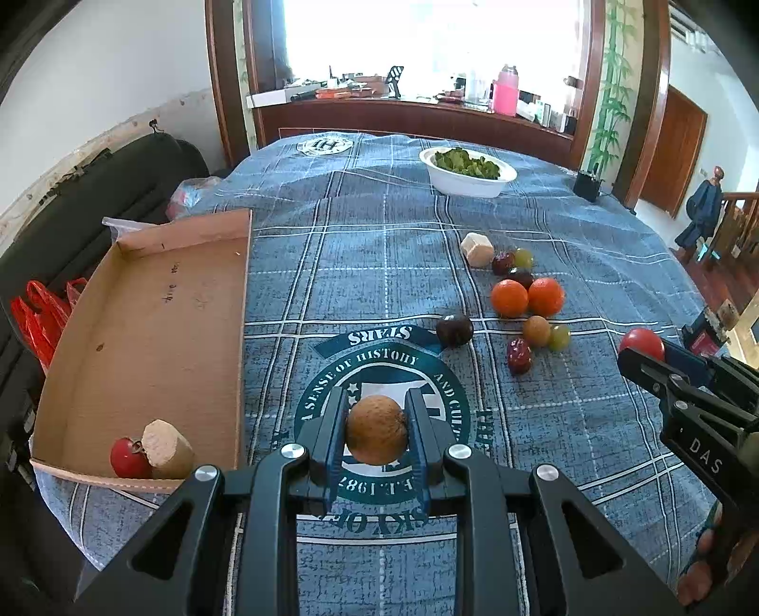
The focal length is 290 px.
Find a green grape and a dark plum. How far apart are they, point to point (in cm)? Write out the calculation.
Green grape: at (560, 336), depth ~ 21.0 cm
Dark plum: at (454, 329), depth ~ 21.2 cm
Gap across the image ~ 9.6 cm
Depth gap = 21.2 - 21.0 = 0.2 cm
Distance = sqrt(gap across the image**2 + depth gap**2) = sqrt(9.6**2 + 0.2**2) = 9.6 cm
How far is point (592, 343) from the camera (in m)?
0.220
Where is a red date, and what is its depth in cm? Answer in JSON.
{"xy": [518, 355], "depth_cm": 19.9}
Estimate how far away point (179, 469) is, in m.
0.129
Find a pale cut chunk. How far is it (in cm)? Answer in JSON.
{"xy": [167, 449], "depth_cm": 12.7}
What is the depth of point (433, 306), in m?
0.247
